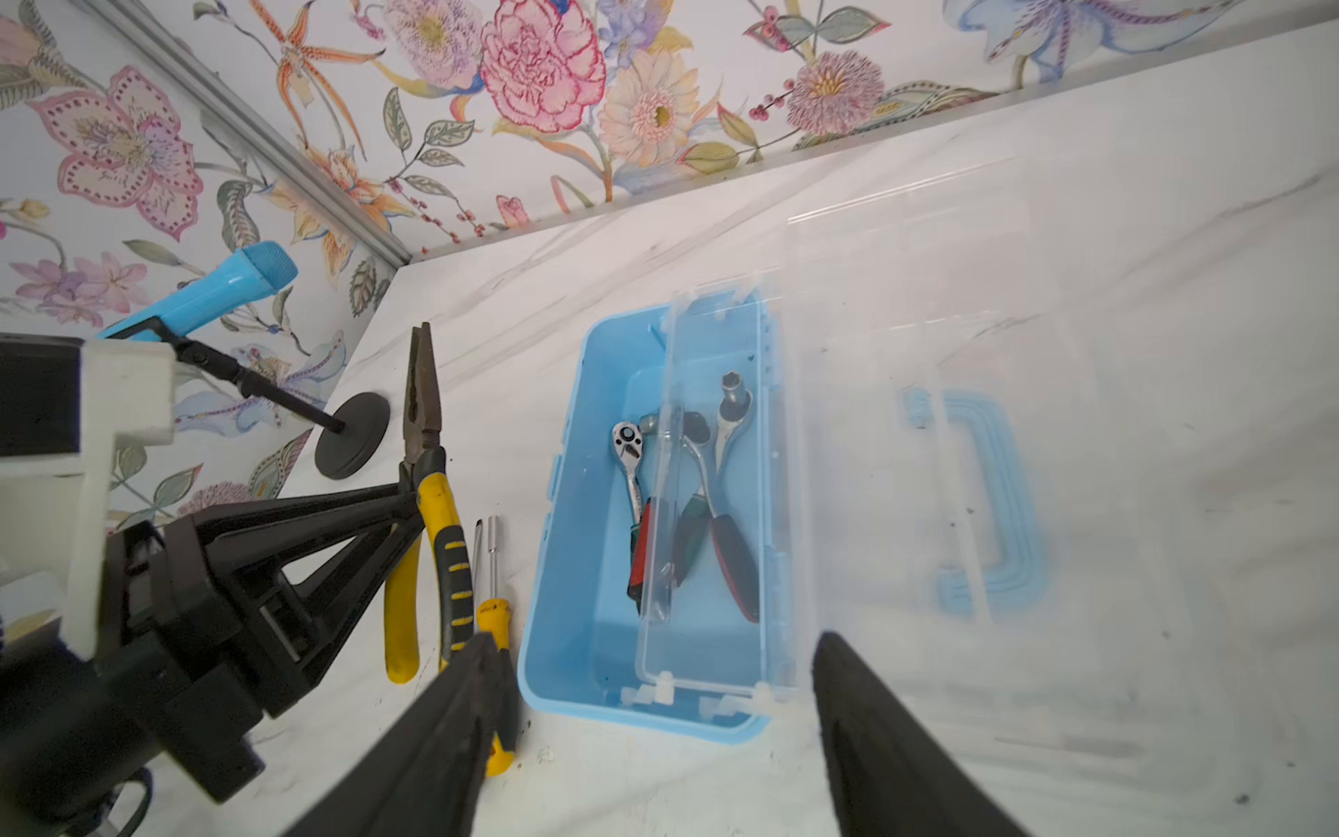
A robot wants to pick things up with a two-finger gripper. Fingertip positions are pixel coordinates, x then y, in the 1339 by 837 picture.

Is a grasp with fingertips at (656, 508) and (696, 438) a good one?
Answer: No

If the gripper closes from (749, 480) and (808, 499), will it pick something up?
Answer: Yes

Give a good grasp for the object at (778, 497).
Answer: [[654, 444], [710, 430]]

